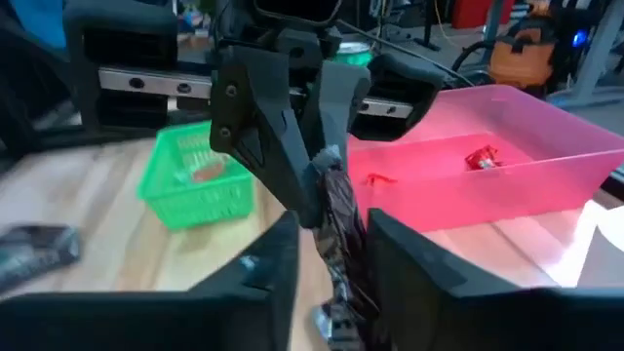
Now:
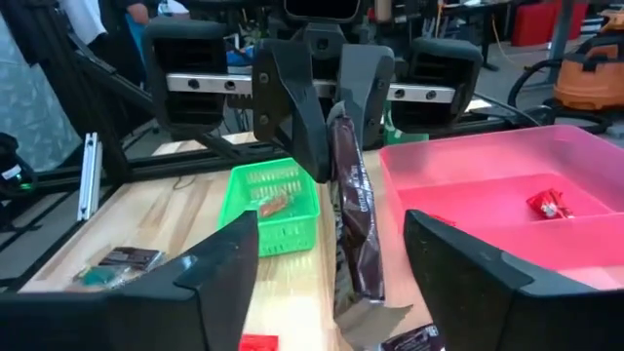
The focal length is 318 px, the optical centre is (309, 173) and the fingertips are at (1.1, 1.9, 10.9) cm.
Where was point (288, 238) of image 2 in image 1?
[221, 203]
